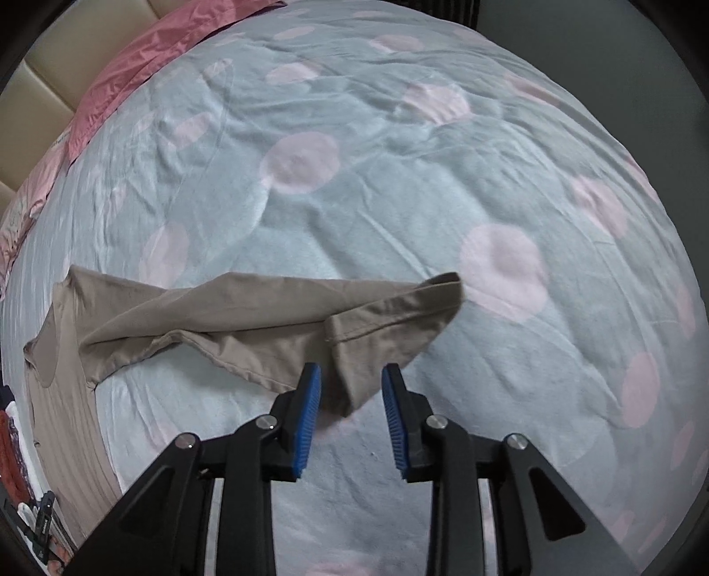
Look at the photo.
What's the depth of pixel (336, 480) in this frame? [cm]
14.6cm

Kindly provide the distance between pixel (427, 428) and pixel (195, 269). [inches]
8.1in

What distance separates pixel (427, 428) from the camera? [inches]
2.8in

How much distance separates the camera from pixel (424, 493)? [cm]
13.8cm

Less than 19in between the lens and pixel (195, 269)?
yes

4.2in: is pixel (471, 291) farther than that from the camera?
yes

